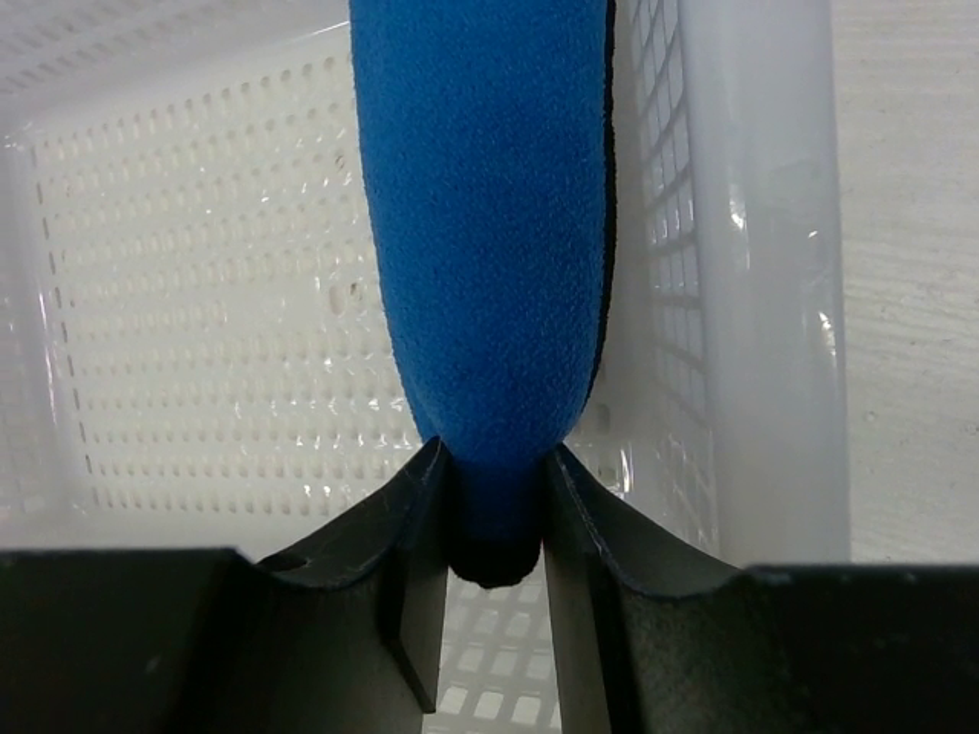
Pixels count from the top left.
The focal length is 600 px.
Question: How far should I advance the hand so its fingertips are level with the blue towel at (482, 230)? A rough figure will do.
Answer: Approximately 2 cm

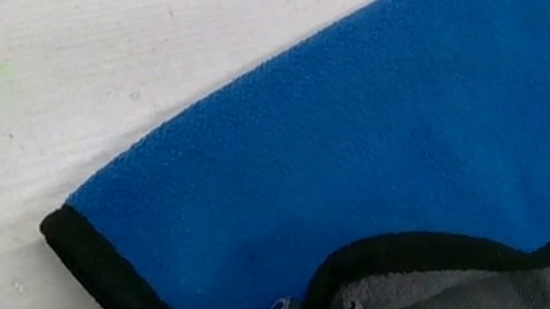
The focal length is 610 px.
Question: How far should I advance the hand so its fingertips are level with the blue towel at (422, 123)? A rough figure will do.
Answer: Approximately 9 cm

